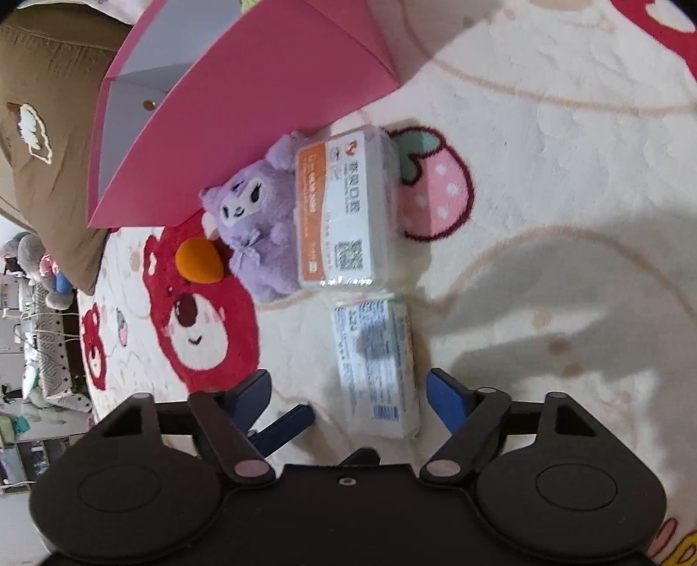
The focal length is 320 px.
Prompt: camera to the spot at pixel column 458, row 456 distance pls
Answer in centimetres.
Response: 6.0 centimetres

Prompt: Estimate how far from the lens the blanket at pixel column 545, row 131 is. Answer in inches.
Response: 4.7 inches

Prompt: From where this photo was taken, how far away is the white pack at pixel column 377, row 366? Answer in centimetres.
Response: 17.0 centimetres

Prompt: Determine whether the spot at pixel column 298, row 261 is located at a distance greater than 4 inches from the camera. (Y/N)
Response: Y

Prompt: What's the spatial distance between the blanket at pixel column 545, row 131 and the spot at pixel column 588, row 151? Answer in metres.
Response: 0.024 metres

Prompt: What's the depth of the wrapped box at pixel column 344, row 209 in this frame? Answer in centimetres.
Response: 16.4 centimetres

